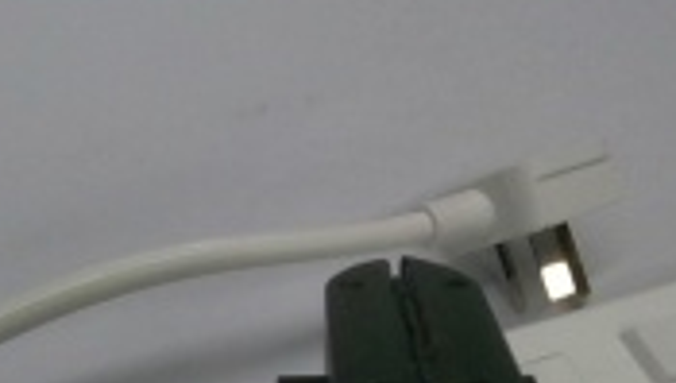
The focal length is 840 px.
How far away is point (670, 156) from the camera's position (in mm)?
265

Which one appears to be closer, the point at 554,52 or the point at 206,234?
the point at 206,234

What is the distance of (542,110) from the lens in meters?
0.269

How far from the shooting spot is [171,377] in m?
0.180

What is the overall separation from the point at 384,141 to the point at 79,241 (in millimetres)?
92

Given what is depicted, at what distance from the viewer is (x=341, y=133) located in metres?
0.245

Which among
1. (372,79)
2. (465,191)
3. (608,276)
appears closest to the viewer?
(465,191)

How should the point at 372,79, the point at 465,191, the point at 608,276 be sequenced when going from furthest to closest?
1. the point at 372,79
2. the point at 608,276
3. the point at 465,191

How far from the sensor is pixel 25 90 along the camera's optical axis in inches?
9.30

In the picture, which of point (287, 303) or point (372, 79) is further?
point (372, 79)

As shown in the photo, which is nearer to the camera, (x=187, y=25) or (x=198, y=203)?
(x=198, y=203)

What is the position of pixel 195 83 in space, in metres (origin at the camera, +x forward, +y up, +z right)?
(0.250, 0.031, -0.042)

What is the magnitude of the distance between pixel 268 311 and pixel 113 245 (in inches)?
1.64

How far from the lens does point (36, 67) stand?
0.800 ft

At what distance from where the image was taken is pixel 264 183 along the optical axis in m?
0.226

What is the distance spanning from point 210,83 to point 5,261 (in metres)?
0.085

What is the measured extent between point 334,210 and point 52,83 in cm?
9.0

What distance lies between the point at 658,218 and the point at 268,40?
0.129 meters

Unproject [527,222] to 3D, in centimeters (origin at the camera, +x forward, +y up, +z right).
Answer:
(19.1, -0.7, 4.3)

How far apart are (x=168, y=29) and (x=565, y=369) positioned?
16.4 centimetres

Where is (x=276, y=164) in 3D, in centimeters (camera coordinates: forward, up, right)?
(23.2, 0.7, -1.7)

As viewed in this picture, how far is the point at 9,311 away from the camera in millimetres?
149

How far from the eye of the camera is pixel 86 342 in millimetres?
182
